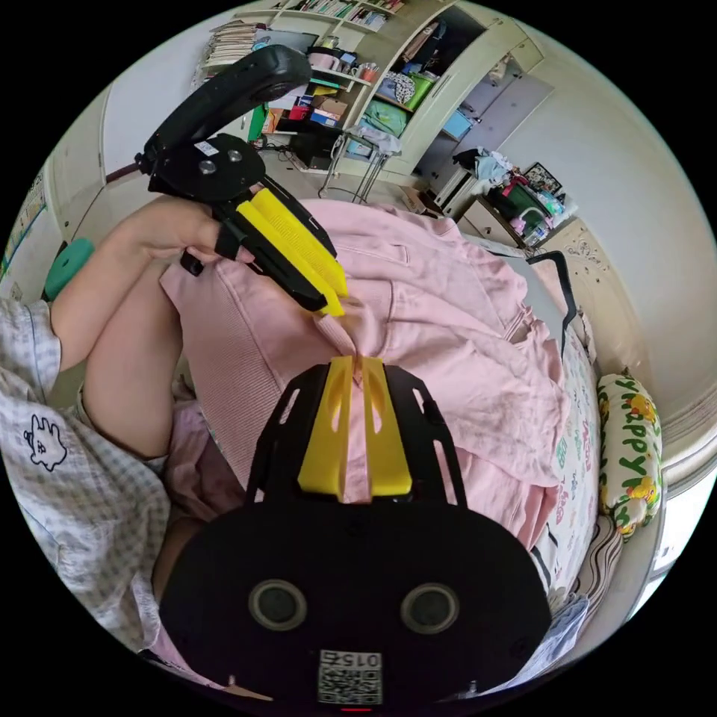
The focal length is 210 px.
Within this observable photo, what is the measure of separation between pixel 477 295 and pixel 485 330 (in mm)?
114

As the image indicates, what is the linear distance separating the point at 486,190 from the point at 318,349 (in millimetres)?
2091

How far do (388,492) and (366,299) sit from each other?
0.18 metres

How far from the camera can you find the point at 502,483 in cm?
21.2

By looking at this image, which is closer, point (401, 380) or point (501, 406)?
point (401, 380)

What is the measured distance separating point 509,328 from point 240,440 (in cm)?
48.9

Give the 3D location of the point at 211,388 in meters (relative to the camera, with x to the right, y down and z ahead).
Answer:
(-0.121, 0.023, 0.146)

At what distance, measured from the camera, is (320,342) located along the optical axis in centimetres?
17.7

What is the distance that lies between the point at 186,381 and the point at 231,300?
427mm

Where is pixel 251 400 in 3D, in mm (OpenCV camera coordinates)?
(-85, 31, 149)

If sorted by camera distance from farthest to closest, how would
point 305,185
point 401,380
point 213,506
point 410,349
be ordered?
point 305,185, point 213,506, point 410,349, point 401,380

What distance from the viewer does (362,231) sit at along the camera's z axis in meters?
0.25

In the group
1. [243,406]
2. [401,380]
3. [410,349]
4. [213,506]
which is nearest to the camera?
[401,380]

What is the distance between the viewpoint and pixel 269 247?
116 mm

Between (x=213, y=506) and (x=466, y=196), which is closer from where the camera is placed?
(x=213, y=506)

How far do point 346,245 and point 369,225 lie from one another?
2.63 inches

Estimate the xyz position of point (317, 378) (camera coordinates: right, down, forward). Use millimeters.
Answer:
(-20, 9, 101)

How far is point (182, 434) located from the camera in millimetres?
320

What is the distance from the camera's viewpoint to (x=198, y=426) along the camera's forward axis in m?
0.35

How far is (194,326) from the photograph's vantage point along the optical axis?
0.16 m

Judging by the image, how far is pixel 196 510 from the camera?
25.2 cm

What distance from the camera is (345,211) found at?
0.24m
